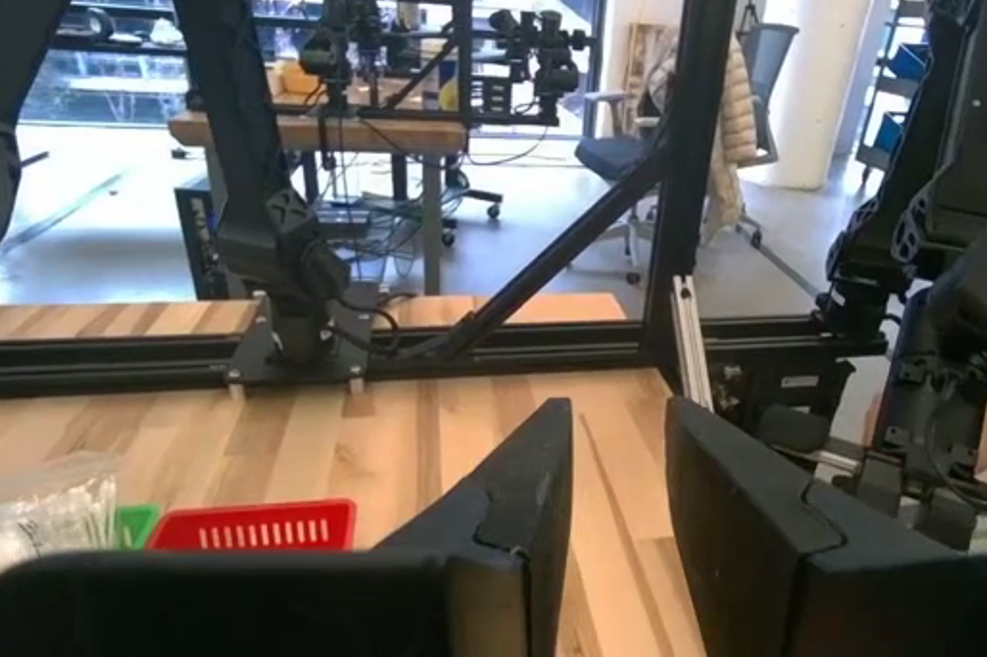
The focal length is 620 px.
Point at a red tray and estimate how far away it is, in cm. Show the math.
Position in the image: (304, 525)
Edges: (158, 525), (352, 525)
Apparent size = 352 - 158 = 194 px
True size ≈ 11.1 cm
Depth = focal length × true size / apparent size = 620 × 11.1 / 194 = 35.5 cm
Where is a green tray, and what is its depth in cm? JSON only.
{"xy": [137, 519], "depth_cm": 36.8}
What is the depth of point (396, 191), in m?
3.272
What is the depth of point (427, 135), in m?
1.748
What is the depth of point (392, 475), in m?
0.496
